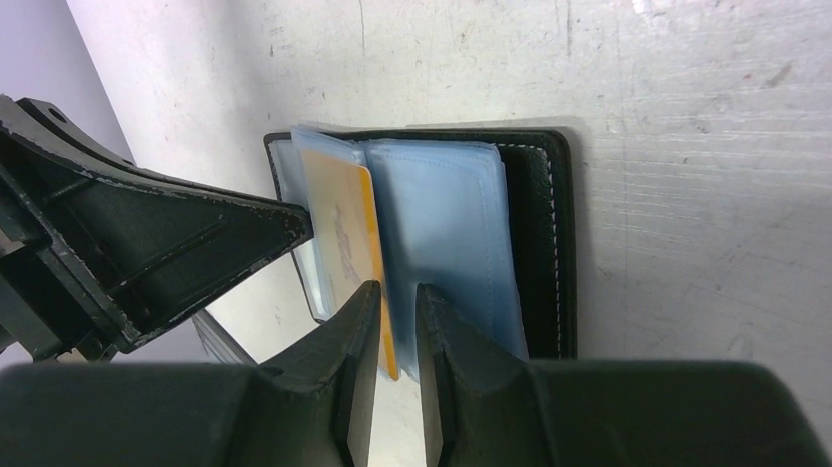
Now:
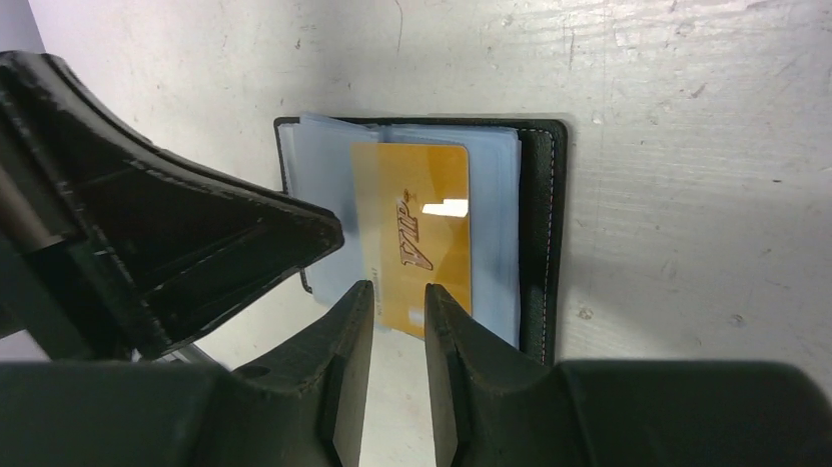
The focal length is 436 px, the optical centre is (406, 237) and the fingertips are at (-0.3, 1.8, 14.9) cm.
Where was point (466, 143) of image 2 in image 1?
[441, 165]
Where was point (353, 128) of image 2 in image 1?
[336, 144]
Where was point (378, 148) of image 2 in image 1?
[359, 166]
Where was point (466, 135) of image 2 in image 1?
[441, 155]
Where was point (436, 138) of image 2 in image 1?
[409, 159]
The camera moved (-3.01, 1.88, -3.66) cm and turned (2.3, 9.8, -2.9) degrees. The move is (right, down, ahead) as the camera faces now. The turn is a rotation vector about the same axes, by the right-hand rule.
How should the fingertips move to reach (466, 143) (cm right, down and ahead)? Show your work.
In image 1: (441, 165)
Lens distortion: small
Corrected for the turn = (441, 165) rotated by (-2.3, -9.8, 2.9) degrees = (369, 183)
Parallax in x = 369 − 466 = -97 px
Pixels from centre = 369 − 406 = -37 px
Depth = (focal length × move right − pixels from centre × move ahead) ÷ parallax = (436 × (-3.01) − (-37) × (-3.66)) ÷ (-97) = (-1312.36 − 135.42) ÷ (-97) = -1447.78 ÷ (-97) = 14.9 cm
Right of the camera = (x − centre x) × depth ÷ focal length = (466 − 406) × 14.9 ÷ 436 = 2.1 cm
Down from the camera = (y − centre y) × depth ÷ focal length = (143 − 237) × 14.9 ÷ 436 = -3.2 cm
From the fingertips = (right, down, depth) − fingertips = (2.1, -3.2, 14.9) − (-0.3, 1.8, 14.9) = (2.4, -5.0, 0.0) cm
Would the fingertips close on that exact spot? no
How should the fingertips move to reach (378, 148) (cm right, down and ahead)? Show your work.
In image 1: (359, 166)
Lens distortion: small
Corrected for the turn = (359, 166) rotated by (-2.3, -9.8, 2.9) degrees = (285, 178)
Parallax in x = 285 − 378 = -93 px
Pixels from centre = 285 − 406 = -121 px
Depth = (focal length × move right − pixels from centre × move ahead) ÷ parallax = (436 × (-3.01) − (-121) × (-3.66)) ÷ (-93) = (-1312.36 − 442.86) ÷ (-93) = -1755.22 ÷ (-93) = 18.9 cm
Right of the camera = (x − centre x) × depth ÷ focal length = (378 − 406) × 18.9 ÷ 436 = -1.2 cm
Down from the camera = (y − centre y) × depth ÷ focal length = (148 − 237) × 18.9 ÷ 436 = -3.9 cm
From the fingertips = (right, down, depth) − fingertips = (-1.2, -3.9, 18.9) − (-0.3, 1.8, 14.9) = (-0.9, -5.7, 4.0) cm
Would the fingertips close on that exact spot? no
